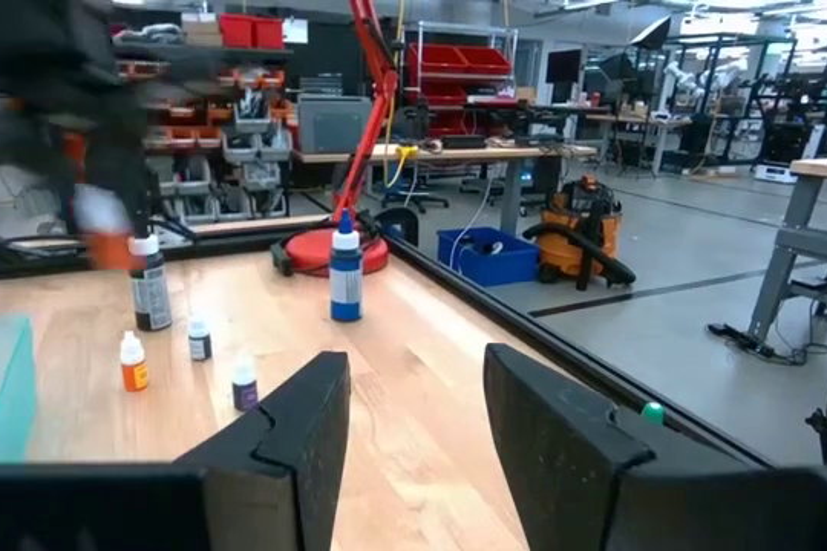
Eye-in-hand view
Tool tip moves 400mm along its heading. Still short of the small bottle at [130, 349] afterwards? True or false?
false
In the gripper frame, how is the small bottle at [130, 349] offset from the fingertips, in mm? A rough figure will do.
205 to the left, 140 down and 259 forward
